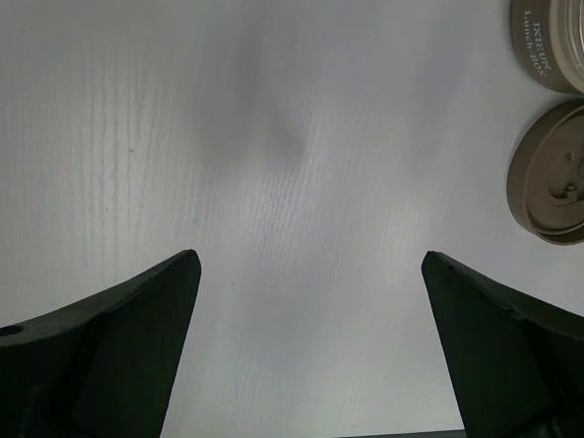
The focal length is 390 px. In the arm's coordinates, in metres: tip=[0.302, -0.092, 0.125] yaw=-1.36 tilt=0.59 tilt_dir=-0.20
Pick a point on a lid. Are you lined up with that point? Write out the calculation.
Lid: at (571, 173)
Where the gripper would land: (270, 185)
Gap right in the picture ≈ 0.244 m
Gap up in the picture ≈ -0.002 m
Picture right, in the arm's axes = (cos(yaw), sin(yaw)) = (cos(-1.36), sin(-1.36)) = (0.209, -0.978)
Picture up, in the arm's axes = (-sin(yaw), cos(yaw)) = (0.978, 0.209)
Move = gap right * picture right + gap up * picture up = 0.244 * (0.209, -0.978) + (-0.002) * (0.978, 0.209) = (0.049, -0.239) m
New position = tip + move = (0.302, -0.092) + (0.049, -0.239) = (0.351, -0.331) m
Length of the move = sqrt(0.049^2 + (-0.239)^2) = 0.244 m
Lined up (within 0.02 m)? 0.244 >= 0.02, so no
